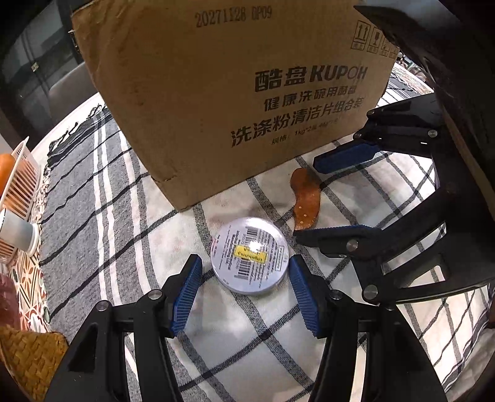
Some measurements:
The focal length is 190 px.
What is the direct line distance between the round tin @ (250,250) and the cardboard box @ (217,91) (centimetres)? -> Straight-line distance, the round tin @ (250,250) to the cardboard box @ (217,91): 9.0 centimetres.
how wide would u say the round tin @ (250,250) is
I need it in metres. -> A gripper closing on the round tin @ (250,250) needs an opening of about 0.048 metres.
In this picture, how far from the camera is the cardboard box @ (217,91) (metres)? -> Measured from the camera, the cardboard box @ (217,91) is 0.074 metres away.
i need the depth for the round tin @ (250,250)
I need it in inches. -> The range from the camera to the round tin @ (250,250) is 4.5 inches.
